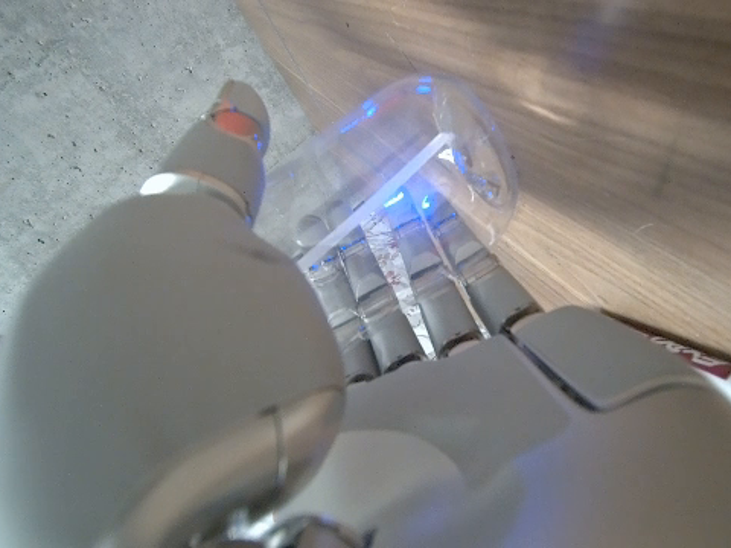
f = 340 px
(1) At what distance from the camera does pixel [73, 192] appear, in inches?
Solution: Somewhere near 27.8 inches.
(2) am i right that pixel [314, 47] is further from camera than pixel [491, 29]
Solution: yes
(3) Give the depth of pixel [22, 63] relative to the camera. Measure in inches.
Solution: I'd estimate 23.0 inches.
